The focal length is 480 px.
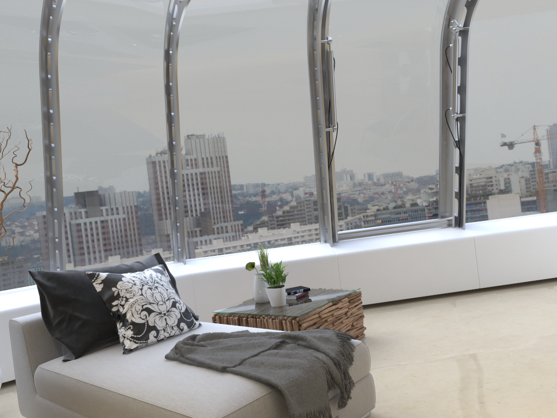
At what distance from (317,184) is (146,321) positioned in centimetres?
291

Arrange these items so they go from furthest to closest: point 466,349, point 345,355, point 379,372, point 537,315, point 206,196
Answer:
point 206,196, point 537,315, point 466,349, point 379,372, point 345,355

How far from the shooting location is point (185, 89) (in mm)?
5016

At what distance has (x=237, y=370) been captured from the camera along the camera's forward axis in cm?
226

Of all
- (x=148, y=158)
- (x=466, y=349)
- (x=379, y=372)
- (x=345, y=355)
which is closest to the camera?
(x=345, y=355)

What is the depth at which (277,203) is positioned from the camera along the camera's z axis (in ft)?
18.0

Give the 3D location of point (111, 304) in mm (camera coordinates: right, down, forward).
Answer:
(-1047, 599, 3029)

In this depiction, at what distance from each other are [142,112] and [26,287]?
2012 millimetres

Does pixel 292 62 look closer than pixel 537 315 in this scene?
No

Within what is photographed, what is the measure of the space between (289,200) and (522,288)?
108 inches

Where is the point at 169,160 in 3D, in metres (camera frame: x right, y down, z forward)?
(-1.16, -0.52, 5.15)

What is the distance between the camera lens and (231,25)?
4.77 m

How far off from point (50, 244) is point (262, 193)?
2.22m

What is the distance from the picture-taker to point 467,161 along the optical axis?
5618mm

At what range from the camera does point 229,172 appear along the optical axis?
5.31 metres

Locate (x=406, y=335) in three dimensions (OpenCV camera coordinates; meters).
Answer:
(1.08, 1.07, 4.08)

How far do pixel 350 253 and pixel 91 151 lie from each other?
2.82m

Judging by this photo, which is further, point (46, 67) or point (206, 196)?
point (206, 196)

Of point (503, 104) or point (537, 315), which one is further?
point (503, 104)

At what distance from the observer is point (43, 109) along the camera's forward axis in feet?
14.1

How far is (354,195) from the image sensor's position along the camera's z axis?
5.56 metres

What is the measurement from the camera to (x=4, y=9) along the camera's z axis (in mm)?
3849

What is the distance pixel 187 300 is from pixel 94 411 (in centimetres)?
249
